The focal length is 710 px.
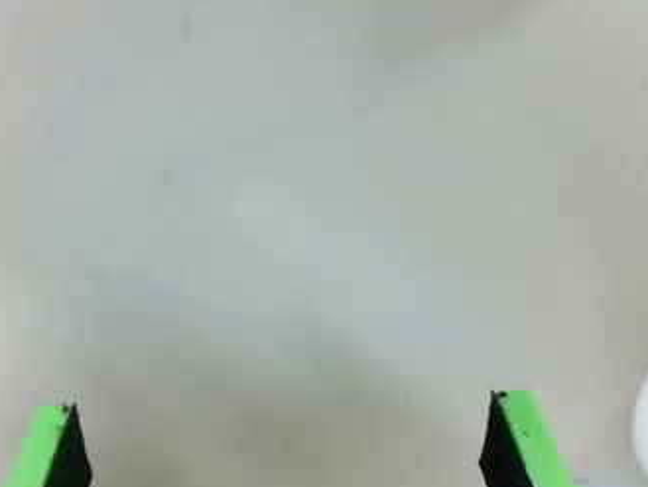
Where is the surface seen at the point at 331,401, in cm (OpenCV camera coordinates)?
(0.3, 5.6, 25.2)

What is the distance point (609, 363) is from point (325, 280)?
0.13m

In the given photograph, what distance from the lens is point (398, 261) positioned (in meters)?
0.26

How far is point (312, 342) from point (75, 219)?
93 millimetres

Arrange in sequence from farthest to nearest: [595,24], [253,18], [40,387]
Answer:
[595,24]
[253,18]
[40,387]

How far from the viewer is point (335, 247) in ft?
0.84

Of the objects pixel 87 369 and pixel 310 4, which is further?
pixel 310 4

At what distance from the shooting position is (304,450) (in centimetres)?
24.9

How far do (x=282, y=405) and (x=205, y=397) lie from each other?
2.7 centimetres

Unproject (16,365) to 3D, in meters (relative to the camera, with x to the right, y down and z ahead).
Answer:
(-0.105, 0.043, 0.228)

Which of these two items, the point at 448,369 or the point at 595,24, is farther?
the point at 595,24

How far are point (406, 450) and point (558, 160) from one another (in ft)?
0.42

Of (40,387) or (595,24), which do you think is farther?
(595,24)

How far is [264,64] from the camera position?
0.26 metres

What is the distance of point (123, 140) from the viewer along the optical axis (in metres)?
0.24

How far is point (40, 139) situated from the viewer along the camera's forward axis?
0.774ft

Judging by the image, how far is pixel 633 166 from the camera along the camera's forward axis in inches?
11.39

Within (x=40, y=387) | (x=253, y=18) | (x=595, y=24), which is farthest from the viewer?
(x=595, y=24)

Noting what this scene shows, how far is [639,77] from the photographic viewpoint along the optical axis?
294 mm

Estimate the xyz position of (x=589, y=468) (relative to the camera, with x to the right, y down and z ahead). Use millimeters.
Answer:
(111, 92, 274)

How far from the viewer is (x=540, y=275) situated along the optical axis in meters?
0.28

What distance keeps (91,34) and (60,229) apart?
0.07 meters
